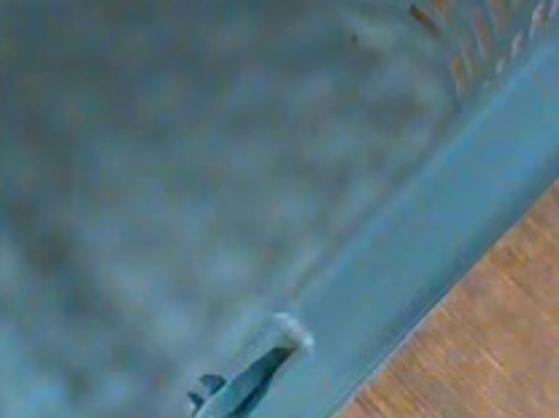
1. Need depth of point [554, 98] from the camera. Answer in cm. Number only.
14.0
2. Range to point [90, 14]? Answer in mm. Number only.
417
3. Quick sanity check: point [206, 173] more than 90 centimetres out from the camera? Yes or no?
No
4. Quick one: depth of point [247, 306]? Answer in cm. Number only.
38.4
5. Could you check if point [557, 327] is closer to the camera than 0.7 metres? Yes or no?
Yes
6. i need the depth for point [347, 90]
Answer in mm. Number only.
394
